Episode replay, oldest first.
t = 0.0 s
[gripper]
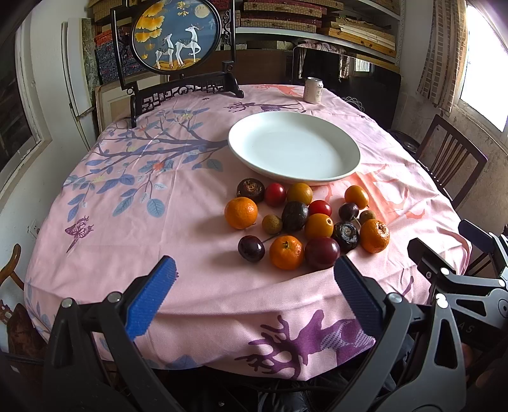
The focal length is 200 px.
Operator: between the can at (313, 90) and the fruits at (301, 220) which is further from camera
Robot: can
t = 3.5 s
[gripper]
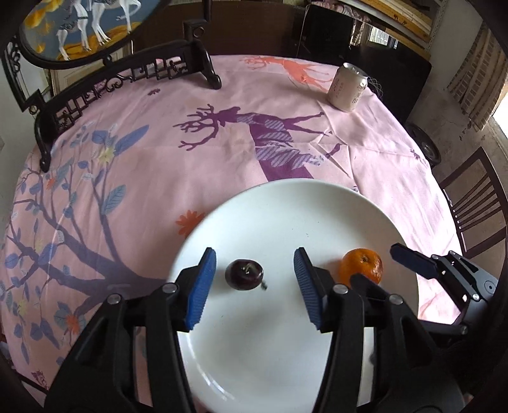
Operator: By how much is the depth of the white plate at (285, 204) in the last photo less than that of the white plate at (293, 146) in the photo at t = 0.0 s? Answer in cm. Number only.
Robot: 18.5
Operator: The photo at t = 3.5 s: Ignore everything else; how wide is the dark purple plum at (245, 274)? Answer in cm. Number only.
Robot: 3.1
